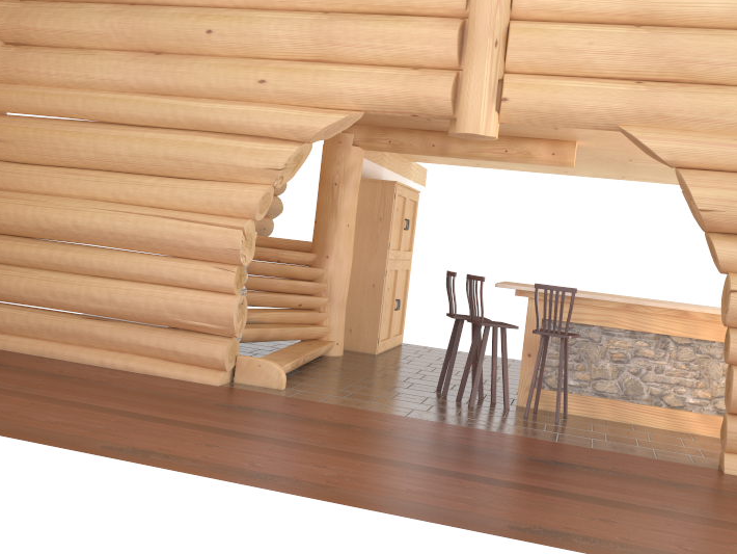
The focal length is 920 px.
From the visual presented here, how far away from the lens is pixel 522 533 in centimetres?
536

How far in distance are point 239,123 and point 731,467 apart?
5276mm

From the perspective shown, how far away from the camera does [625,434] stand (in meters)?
8.94

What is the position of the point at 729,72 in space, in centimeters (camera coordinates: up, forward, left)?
(171, 783, -301)

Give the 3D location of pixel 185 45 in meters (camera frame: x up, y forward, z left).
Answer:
(2.30, 8.97, 1.82)

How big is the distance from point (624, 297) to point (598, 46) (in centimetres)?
295

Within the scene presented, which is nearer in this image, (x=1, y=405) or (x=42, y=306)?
(x=1, y=405)

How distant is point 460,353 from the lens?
46.3 feet

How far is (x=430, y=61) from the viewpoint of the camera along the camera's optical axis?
8441 mm

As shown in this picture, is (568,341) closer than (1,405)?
No

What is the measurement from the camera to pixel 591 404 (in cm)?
970

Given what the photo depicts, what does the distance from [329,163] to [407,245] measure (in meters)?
2.66

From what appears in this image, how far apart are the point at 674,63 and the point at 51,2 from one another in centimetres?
616

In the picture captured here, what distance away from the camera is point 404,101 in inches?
332

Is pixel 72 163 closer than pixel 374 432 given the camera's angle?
No

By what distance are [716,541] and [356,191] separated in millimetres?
7305

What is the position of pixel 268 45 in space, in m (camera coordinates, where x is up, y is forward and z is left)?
(2.23, 8.75, 0.96)

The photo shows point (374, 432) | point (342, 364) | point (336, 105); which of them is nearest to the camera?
point (374, 432)

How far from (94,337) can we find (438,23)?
4.55 m

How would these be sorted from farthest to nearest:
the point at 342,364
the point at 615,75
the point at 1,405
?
the point at 342,364 → the point at 615,75 → the point at 1,405

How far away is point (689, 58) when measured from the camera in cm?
786

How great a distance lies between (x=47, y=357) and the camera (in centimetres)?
922

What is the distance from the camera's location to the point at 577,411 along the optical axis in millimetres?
9740
